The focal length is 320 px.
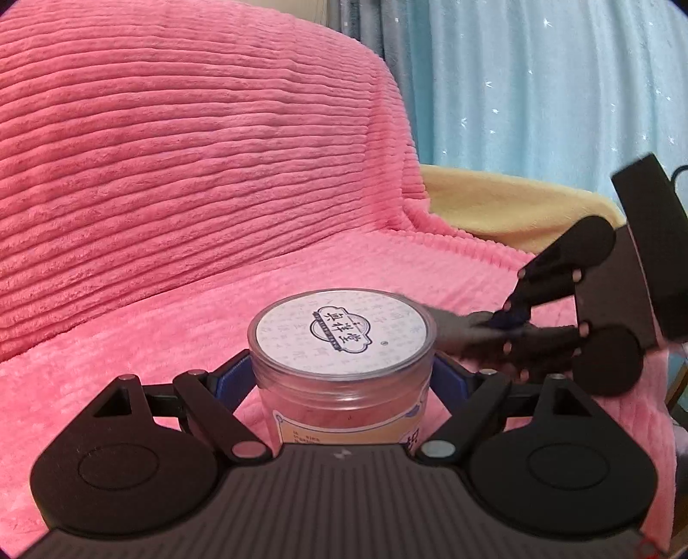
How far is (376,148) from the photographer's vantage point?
0.598 m

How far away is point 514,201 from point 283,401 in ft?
1.930

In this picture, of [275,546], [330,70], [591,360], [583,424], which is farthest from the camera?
[330,70]

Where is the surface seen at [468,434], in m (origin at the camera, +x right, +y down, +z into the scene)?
(0.028, 0.034, 0.066)

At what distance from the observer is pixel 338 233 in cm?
56.9

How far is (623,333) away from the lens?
0.523ft

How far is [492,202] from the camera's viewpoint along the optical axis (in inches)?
22.78

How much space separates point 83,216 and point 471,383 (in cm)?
29.9

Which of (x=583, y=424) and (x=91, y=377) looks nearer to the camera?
(x=583, y=424)

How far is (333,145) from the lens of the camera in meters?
0.486

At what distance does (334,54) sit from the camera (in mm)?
436

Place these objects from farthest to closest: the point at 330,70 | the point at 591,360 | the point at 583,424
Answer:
the point at 330,70, the point at 591,360, the point at 583,424

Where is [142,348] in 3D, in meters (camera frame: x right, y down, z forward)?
(-0.199, 0.059, 0.260)

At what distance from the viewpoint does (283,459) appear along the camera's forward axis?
0.192ft

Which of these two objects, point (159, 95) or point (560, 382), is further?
point (159, 95)

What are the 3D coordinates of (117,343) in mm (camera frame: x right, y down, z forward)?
(-229, 56, 254)

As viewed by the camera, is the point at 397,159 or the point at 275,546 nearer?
the point at 275,546

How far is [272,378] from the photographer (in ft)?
0.364

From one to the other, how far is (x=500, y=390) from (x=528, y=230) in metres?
0.540

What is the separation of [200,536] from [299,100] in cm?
46.3

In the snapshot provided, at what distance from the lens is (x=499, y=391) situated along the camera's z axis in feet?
0.281

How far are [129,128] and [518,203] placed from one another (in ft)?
2.013

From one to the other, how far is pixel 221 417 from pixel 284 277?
0.358 m
